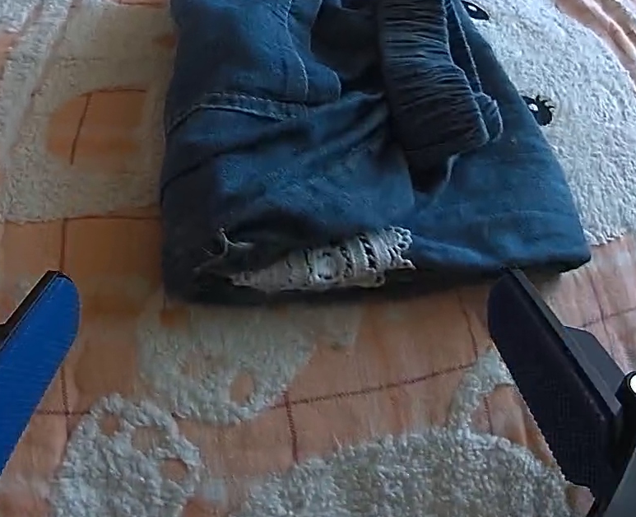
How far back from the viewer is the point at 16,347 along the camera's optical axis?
0.082 meters

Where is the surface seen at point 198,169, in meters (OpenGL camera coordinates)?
(-0.038, 0.028, -0.158)

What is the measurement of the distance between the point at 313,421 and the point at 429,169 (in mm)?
104

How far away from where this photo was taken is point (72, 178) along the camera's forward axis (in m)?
0.194

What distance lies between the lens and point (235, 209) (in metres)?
0.149

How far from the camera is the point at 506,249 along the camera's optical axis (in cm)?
20.3

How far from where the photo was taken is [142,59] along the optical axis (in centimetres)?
23.6

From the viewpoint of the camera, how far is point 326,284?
177 mm

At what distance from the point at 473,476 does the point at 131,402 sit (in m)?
0.131

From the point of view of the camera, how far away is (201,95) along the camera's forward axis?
0.168 metres

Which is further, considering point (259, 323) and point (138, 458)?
point (259, 323)

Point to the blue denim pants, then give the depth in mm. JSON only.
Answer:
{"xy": [345, 118], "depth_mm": 174}

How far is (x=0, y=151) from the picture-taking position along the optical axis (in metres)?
0.190

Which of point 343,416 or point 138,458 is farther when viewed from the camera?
point 343,416

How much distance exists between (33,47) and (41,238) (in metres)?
0.123

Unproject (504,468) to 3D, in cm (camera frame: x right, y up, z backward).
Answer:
(7.6, -9.0, -18.7)

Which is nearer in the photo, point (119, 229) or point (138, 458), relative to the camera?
point (138, 458)

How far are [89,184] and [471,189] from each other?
164 mm
